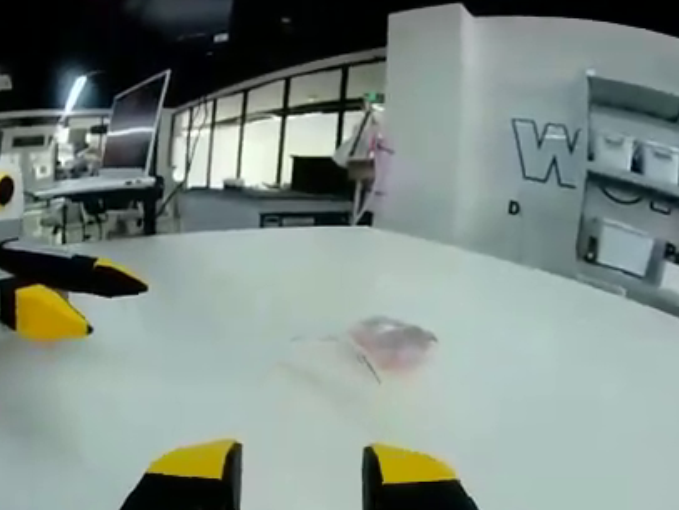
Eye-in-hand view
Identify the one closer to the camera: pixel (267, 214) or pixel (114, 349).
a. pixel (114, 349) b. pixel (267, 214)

a

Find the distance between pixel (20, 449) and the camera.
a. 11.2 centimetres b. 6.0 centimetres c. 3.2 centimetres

a

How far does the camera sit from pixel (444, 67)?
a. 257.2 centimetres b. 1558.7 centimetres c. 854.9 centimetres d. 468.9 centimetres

a

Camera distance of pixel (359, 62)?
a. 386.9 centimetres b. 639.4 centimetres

a

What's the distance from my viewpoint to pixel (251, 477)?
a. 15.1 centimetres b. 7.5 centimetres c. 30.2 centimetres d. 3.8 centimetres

a

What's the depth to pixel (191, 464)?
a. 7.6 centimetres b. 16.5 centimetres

a

